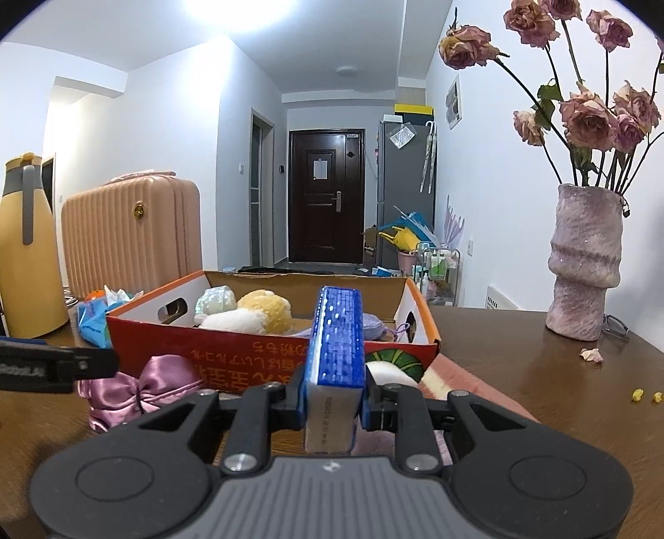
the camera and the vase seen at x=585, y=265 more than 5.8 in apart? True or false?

true

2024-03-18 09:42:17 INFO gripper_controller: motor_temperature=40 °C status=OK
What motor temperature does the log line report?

40 °C

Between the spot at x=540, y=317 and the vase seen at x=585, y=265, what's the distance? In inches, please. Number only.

6.4

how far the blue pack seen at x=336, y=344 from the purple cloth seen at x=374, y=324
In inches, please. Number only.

6.0

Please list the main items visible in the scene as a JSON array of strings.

["suitcase", "yellow jug", "cardboard box", "blue and white box", "purple bow", "vase", "flowers", "eyeglasses", "table", "door", "refrigerator", "gripper"]

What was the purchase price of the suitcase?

The photo cannot show that.

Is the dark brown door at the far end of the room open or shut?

The dark brown door is shut.

